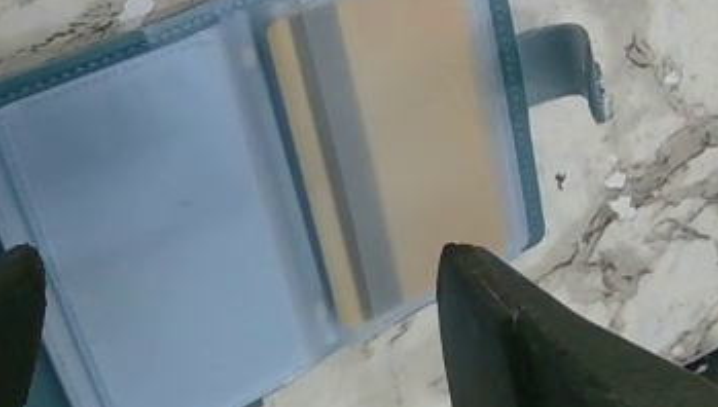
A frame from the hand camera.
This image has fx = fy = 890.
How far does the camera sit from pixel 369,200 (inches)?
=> Estimated at 9 in.
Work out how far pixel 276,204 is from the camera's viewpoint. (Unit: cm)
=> Roughly 22 cm.
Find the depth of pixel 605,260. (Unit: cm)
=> Estimated at 30 cm.
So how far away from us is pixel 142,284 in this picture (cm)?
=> That's 20 cm.
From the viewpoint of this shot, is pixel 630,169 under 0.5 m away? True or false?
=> True.
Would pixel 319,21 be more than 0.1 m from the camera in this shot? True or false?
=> True.
